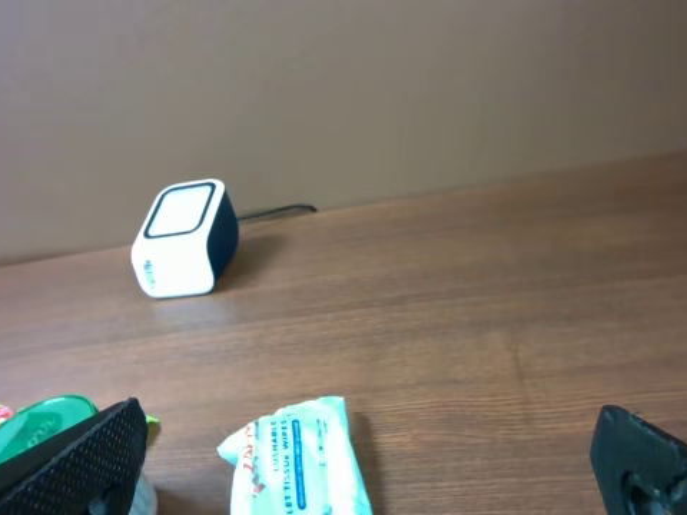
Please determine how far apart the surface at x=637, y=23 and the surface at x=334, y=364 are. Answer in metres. 0.486 m
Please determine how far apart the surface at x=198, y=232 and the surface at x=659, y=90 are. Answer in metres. 0.546 m
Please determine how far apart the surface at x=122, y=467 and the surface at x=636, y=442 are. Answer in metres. 0.093 m
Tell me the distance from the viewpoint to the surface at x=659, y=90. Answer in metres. 0.515 m
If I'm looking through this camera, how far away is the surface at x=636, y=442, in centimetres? 7.7 cm
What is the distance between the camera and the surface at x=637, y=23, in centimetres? 48.3 cm
